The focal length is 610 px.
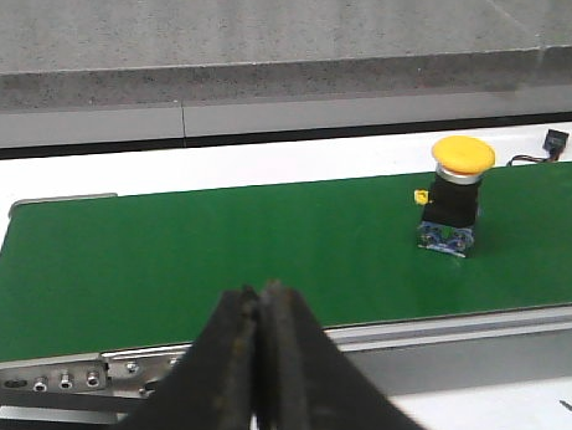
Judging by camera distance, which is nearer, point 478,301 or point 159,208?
point 478,301

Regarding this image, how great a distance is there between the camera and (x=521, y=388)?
423 mm

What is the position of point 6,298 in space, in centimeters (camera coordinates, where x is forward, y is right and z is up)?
(37.5, -17.3, -5.2)

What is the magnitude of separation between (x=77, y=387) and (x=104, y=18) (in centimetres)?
47.4

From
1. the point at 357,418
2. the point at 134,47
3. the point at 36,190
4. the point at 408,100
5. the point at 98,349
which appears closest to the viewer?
the point at 357,418

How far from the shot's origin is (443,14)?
2.328 feet

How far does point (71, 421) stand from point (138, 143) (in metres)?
0.36

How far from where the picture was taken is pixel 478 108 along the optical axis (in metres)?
0.69

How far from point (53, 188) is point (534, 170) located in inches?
16.96

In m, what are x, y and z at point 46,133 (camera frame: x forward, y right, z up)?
(0.616, -0.247, 0.084)

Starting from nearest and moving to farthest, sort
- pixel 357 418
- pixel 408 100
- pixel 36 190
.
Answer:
pixel 357 418 → pixel 36 190 → pixel 408 100

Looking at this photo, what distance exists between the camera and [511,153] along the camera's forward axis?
650 millimetres

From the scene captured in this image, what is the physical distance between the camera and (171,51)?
609mm

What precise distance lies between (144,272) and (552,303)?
0.842 ft

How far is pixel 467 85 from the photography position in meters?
0.65

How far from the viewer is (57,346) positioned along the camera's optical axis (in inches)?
13.65

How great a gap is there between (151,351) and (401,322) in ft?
0.49

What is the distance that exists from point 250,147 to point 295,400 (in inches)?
22.82

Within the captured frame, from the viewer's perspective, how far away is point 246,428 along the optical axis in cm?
7.7

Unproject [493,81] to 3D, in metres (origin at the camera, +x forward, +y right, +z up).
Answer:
(0.652, 0.219, 0.141)

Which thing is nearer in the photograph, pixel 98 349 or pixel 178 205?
pixel 98 349

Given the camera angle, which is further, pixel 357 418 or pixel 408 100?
pixel 408 100

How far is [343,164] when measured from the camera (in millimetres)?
626
